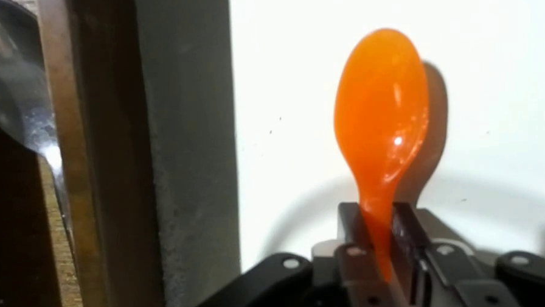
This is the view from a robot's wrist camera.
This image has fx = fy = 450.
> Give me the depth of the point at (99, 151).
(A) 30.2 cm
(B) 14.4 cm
(B) 14.4 cm
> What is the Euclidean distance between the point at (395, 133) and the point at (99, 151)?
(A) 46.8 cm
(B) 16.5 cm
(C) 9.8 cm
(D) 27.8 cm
(C) 9.8 cm
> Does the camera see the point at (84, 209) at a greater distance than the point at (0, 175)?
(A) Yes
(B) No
(B) No
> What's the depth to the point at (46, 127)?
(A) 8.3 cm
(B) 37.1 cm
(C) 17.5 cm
(C) 17.5 cm
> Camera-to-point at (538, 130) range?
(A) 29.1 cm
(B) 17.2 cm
(B) 17.2 cm
